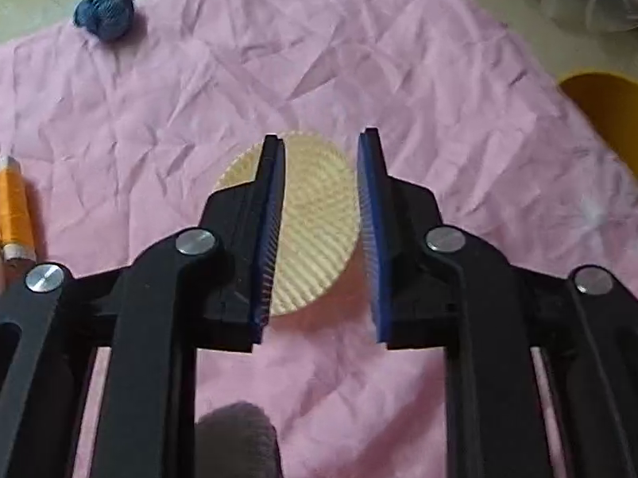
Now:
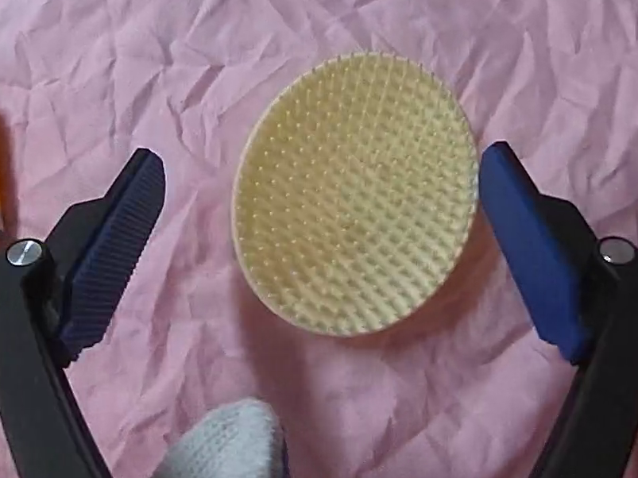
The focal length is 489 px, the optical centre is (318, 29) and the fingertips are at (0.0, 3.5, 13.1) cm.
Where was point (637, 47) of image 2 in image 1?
[506, 114]
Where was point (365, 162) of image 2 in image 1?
[290, 204]
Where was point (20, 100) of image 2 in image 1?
[45, 171]
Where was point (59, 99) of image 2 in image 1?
[76, 170]
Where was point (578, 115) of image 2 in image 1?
[451, 169]
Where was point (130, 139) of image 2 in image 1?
[129, 197]
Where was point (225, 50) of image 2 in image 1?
[196, 134]
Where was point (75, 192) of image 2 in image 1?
[91, 235]
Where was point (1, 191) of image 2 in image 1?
[34, 235]
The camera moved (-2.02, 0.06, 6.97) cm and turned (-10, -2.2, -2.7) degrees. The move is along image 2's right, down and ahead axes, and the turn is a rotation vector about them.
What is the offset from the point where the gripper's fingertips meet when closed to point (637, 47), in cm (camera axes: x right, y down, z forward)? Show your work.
Match in image 1: (506, 114)
Lens distortion: too large to triangulate
Estimated depth: about 15.4 cm
Right of the camera: about 11.9 cm
Down from the camera: about 0.7 cm
Offset = (right, down, depth) - fingertips = (11.9, 0.7, 15.4) - (0.0, 3.5, 13.1) = (11.9, -2.8, 2.3) cm
Would closing now pinch that exact spot? no
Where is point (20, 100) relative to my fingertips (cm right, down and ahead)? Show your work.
Match in image 1: (45, 171)
Lens distortion: too large to triangulate
Estimated depth: about 16.2 cm
Right of the camera: about -11.5 cm
Down from the camera: about 2.8 cm
Offset = (right, down, depth) - fingertips = (-11.5, 2.8, 16.2) - (0.0, 3.5, 13.1) = (-11.5, -0.7, 3.1) cm
Would closing now pinch that exact spot? no
